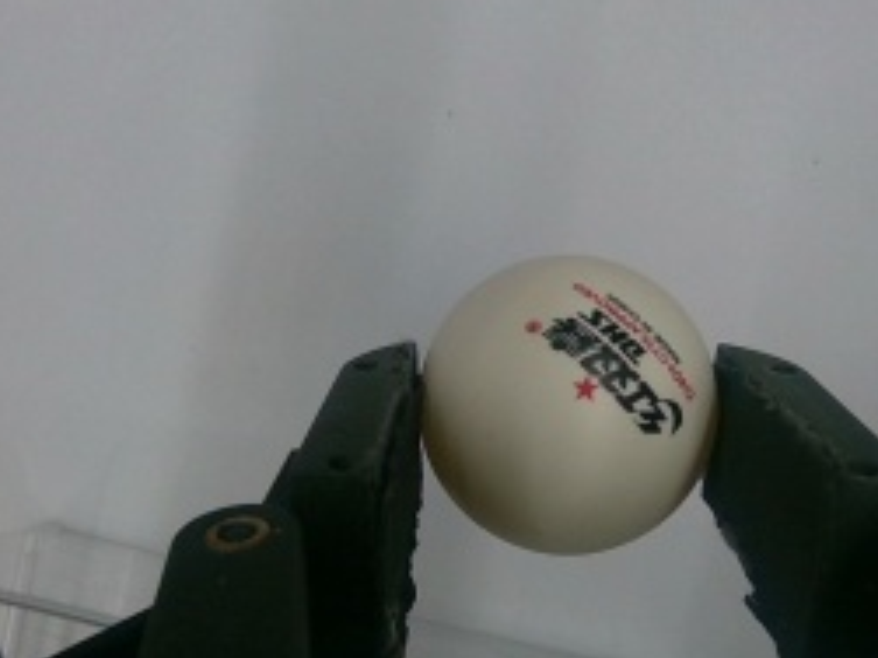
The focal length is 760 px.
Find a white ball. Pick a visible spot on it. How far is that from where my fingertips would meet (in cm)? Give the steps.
Where the fingertips would meet: at (565, 407), depth ~ 11.4 cm
White ball: at (568, 386), depth ~ 8.0 cm
Forward = object depth - fingertip depth = 8.0 - 11.4 = -3.4 cm
Right of the fingertips ~ -0.2 cm
Down from the fingertips ~ -0.4 cm
Straight-line distance = sqrt(forward**2 + right**2 + down**2) = sqrt((-3.4)**2 + (-0.2)**2 + (-0.4)**2) = 3.4 cm
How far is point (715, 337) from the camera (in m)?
0.26
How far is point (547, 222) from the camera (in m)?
0.27
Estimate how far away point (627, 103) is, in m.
0.27
